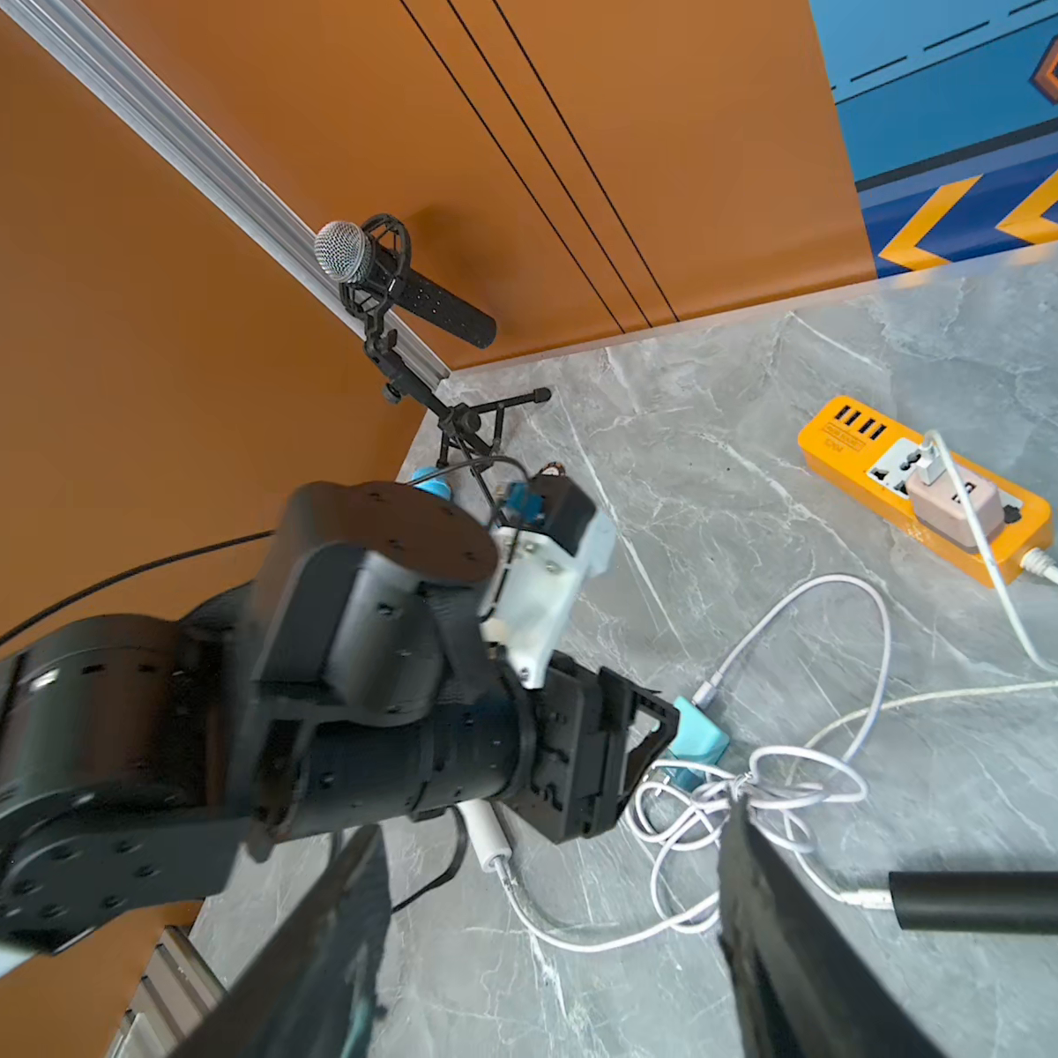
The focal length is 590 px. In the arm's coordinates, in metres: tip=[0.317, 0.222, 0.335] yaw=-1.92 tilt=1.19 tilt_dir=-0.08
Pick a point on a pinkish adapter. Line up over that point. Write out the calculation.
Pinkish adapter: pixel (956, 499)
Spot straight below the gripper: (912, 955)
Error right in the picture ≈ 0.095 m
Error up in the picture ≈ 0.186 m
Picture right, in the arm's axes = (cos(yaw), sin(yaw)) = (cos(-1.92), sin(-1.92)) = (-0.342, -0.940)
Picture up, in the arm's axes = (-sin(yaw), cos(yaw)) = (0.940, -0.342)
Move = error right × picture right + error up × picture up = 0.095 × (-0.342, -0.940) + 0.186 × (0.940, -0.342) = (0.142, -0.153) m
Target = tip + move = (0.317, 0.222) + (0.142, -0.153) = (0.459, 0.069) m
Length of the move = √(0.142² + (-0.153)²) = 0.209 m
Already lined up (within 0.02 m)? 0.209 ≥ 0.02, so no
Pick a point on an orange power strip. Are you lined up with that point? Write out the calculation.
Orange power strip: pixel (826, 448)
Spot straight below the gripper: (912, 955)
Error right in the picture ≈ 0.041 m, ignoring height (the point only appears left of the landing spot because of the viewpoint)
Error up in the picture ≈ 0.283 m
Picture right, in the arm's axes = (cos(yaw), sin(yaw)) = (cos(-1.92), sin(-1.92)) = (-0.342, -0.940)
Picture up, in the arm's axes = (-sin(yaw), cos(yaw)) = (0.940, -0.342)
Move = error right × picture right + error up × picture up = 0.041 × (-0.342, -0.940) + 0.283 × (0.940, -0.342) = (0.252, -0.135) m
Target = tip + move = (0.317, 0.222) + (0.252, -0.135) = (0.569, 0.087) m
Length of the move = √(0.252² + (-0.135)²) = 0.286 m
Lined up (within 0.02 m)? 0.286 ≥ 0.02, so no
